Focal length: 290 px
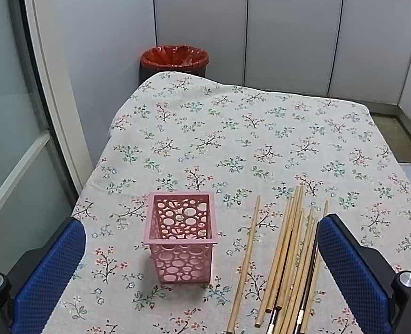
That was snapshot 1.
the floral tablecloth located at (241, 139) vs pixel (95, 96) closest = floral tablecloth located at (241, 139)
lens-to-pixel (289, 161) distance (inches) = 21
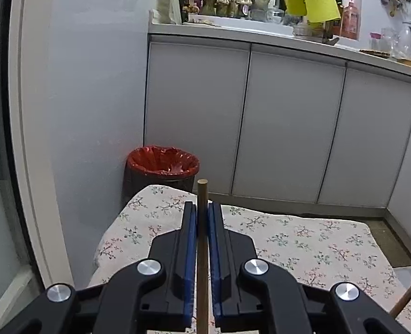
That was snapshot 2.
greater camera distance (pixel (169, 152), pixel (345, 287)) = pixel (169, 152)
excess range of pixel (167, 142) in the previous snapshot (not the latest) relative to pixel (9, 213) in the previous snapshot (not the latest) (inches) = 11
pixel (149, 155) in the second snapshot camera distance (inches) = 43
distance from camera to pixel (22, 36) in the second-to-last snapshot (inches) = 11
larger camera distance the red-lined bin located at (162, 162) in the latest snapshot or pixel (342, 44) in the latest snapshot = pixel (342, 44) in the latest snapshot
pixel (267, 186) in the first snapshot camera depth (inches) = 19
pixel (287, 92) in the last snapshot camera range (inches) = 42
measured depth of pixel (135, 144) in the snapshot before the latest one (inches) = 22
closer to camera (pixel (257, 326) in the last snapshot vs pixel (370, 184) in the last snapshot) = pixel (257, 326) in the last snapshot
